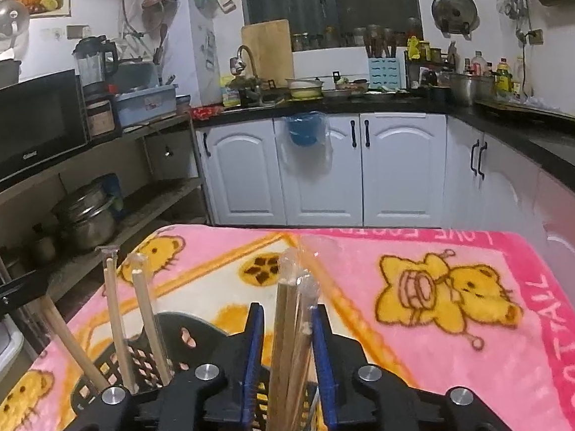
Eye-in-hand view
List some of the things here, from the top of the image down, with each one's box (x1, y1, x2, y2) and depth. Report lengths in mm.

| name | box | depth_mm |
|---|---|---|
| wooden cutting board | [241, 19, 295, 88] | 1653 |
| blender | [73, 35, 120, 140] | 868 |
| stainless steel pot | [450, 73, 494, 107] | 1097 |
| blue plastic bin | [115, 85, 176, 128] | 1188 |
| blue plastic bin | [285, 112, 326, 147] | 1310 |
| stainless steel pot | [52, 180, 110, 225] | 885 |
| stainless steel pot | [66, 198, 116, 252] | 950 |

